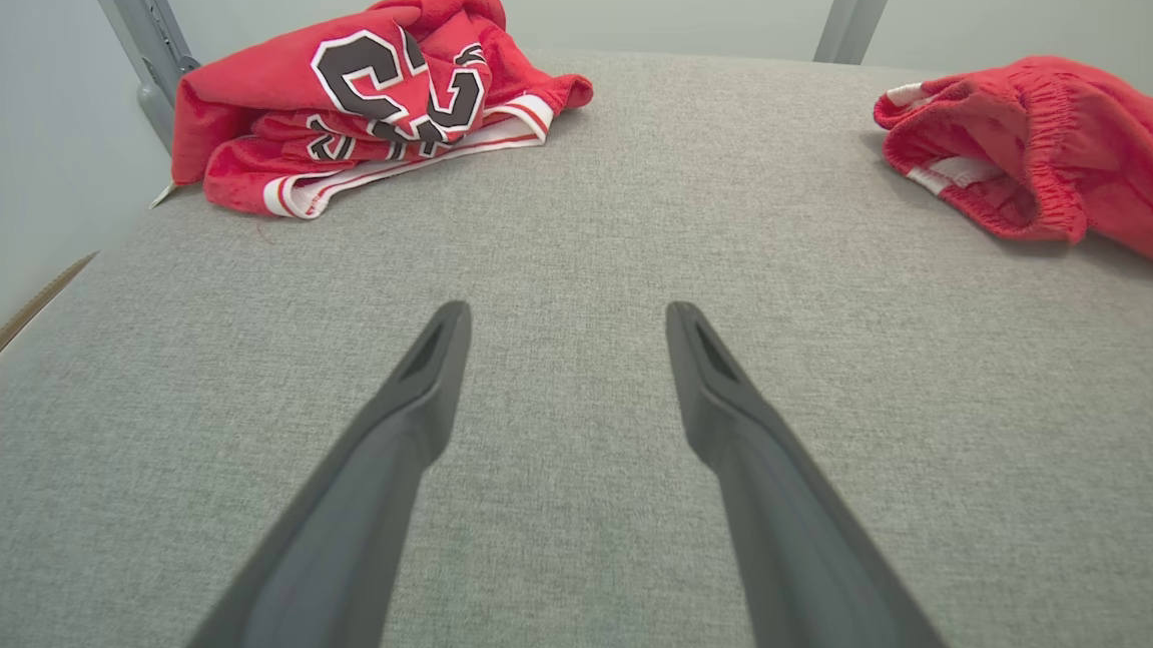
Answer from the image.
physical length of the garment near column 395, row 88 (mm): 218
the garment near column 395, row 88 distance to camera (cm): 26
